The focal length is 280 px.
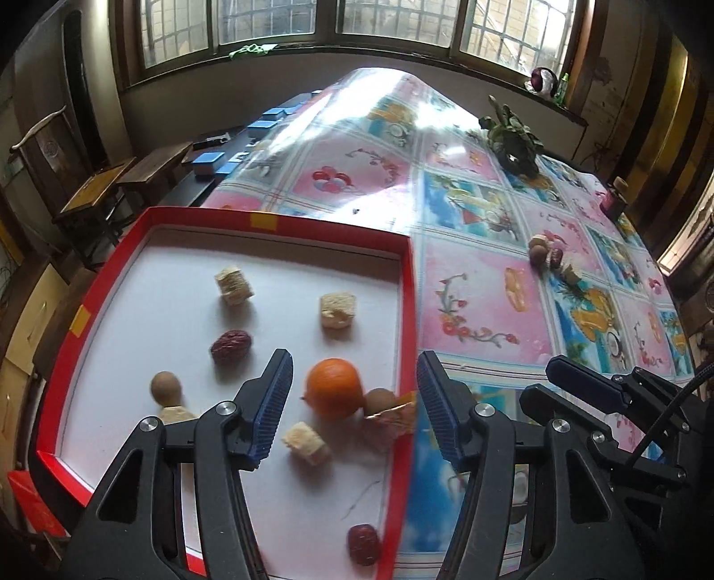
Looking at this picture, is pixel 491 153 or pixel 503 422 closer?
pixel 503 422

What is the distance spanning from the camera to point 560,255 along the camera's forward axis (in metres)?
0.256

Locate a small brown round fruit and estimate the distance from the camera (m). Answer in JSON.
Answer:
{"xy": [379, 400], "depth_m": 0.146}

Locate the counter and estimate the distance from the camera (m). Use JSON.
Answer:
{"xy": [482, 286], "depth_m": 0.236}

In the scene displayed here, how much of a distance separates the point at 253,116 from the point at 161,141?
69.2 cm

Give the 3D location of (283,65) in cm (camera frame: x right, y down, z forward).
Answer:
(-33.4, -107.0, 94.1)

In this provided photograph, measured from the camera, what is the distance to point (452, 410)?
77mm

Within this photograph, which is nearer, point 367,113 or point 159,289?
point 159,289

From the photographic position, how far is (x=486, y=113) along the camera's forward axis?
1.005 m

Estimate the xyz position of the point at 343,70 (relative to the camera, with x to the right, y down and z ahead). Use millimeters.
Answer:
(-48, -1012, 960)

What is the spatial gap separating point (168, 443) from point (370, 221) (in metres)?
0.260

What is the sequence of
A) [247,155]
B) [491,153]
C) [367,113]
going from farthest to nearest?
[491,153] → [367,113] → [247,155]

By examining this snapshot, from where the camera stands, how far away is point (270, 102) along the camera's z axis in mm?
1098

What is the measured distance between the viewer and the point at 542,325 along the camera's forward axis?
0.706 ft

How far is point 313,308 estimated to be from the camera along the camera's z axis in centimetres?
20.1

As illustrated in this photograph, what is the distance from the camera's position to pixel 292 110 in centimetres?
39.4

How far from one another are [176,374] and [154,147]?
1.875 meters

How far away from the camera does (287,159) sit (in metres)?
0.295

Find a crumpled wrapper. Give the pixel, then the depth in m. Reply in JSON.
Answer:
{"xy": [393, 420], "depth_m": 0.134}

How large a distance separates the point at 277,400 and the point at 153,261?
0.211m
